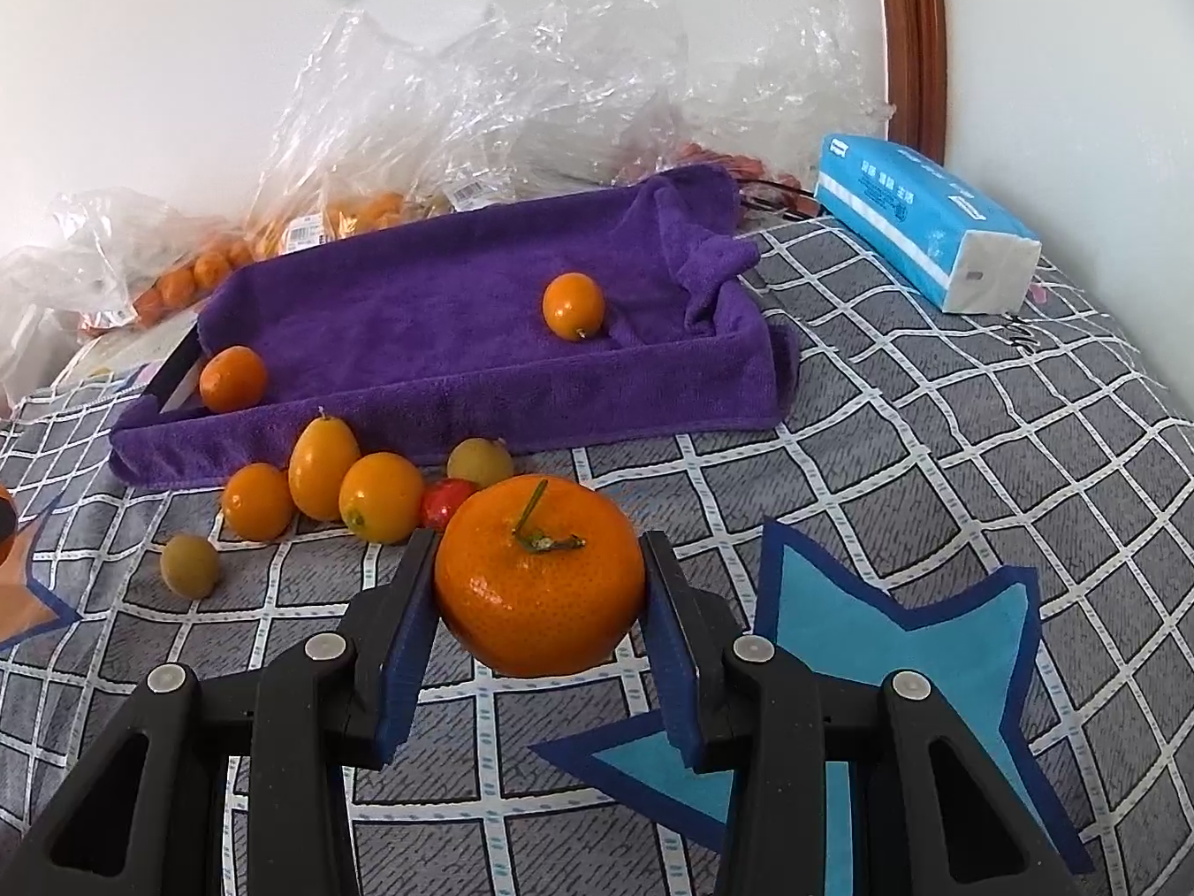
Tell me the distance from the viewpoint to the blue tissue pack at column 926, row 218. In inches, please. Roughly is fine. 9 inches
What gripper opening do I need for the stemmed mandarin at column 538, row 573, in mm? 40 millimeters
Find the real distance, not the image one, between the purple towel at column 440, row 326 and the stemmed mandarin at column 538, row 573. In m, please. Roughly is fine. 0.24 meters
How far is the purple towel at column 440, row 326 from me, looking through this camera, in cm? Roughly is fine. 31 centimeters
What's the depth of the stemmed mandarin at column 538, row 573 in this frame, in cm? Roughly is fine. 9 centimeters
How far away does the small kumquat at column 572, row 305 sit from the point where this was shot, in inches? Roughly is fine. 10 inches
